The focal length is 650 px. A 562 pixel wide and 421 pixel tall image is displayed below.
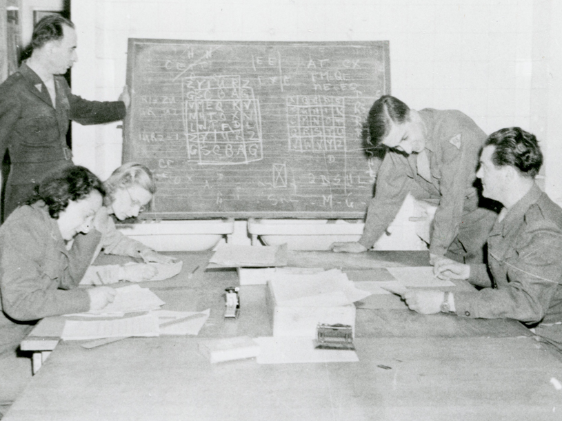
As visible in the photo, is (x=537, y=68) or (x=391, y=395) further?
(x=537, y=68)

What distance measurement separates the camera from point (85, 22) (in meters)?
3.88

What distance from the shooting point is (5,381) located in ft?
6.58

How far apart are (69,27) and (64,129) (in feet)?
1.76

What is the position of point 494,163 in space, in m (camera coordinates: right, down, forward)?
(0.76, -0.17, 2.34)

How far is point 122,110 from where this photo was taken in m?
3.91

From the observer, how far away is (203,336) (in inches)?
73.3

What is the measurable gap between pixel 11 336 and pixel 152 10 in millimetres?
2596

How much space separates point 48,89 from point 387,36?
6.97 feet

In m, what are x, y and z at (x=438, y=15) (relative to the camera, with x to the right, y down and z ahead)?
(1.01, -1.25, 4.18)

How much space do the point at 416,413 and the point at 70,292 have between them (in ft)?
3.79

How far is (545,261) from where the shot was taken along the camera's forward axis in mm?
2086

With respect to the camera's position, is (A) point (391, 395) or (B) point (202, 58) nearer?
(A) point (391, 395)

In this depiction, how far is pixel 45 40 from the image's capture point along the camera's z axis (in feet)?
10.5

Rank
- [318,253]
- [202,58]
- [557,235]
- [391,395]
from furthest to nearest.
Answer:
[202,58] > [318,253] > [557,235] > [391,395]

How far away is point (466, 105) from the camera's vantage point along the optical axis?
4240 mm

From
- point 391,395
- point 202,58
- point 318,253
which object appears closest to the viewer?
point 391,395

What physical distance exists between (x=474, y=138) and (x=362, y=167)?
1117 millimetres

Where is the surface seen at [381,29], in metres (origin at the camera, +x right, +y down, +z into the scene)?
(0.65, -1.16, 4.19)

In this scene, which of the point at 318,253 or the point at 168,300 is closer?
the point at 168,300

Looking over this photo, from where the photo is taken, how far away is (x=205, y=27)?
4.13 m

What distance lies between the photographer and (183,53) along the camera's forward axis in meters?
4.04

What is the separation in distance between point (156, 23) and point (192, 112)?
0.63 metres
